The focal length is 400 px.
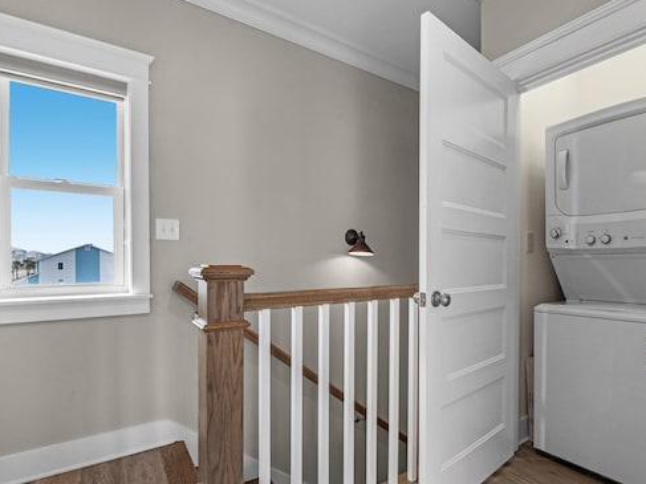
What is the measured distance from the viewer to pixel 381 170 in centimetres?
321

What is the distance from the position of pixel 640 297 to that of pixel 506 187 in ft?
2.67

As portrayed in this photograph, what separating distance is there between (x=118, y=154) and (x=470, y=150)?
5.84 ft

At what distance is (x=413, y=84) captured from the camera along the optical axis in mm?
3353

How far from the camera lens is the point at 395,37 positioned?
278 cm

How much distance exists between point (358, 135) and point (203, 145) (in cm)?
123

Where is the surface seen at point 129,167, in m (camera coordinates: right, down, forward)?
(-1.00, -0.39, 2.15)

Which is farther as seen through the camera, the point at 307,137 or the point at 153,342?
the point at 307,137

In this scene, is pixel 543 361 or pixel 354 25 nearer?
pixel 543 361

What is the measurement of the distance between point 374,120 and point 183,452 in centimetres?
256

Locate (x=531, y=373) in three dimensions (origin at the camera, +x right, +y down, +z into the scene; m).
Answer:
(1.14, 0.71, 2.12)

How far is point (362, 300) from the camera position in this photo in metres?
1.69

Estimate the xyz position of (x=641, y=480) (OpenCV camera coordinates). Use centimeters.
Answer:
(129, 96, 156)

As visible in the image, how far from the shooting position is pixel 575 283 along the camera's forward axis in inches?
80.9

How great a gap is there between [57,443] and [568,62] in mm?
2924

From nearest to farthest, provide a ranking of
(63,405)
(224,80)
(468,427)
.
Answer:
(468,427) → (63,405) → (224,80)

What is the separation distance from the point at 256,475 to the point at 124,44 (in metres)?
2.52

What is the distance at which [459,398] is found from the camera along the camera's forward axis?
161 centimetres

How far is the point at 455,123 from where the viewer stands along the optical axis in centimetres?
157

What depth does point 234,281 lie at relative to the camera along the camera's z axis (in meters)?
1.34

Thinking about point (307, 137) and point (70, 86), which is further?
point (307, 137)

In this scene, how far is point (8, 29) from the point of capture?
73.2 inches

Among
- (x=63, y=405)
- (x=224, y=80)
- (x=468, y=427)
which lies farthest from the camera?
(x=224, y=80)
